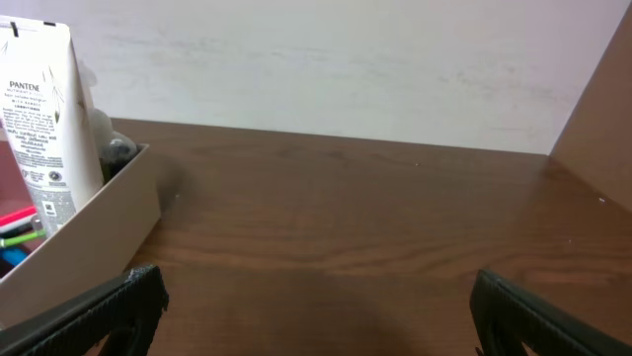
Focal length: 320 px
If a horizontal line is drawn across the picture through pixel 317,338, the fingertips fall above it.
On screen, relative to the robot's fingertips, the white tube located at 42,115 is higher.
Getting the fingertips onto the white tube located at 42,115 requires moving 18cm left, 2cm up and 14cm forward.
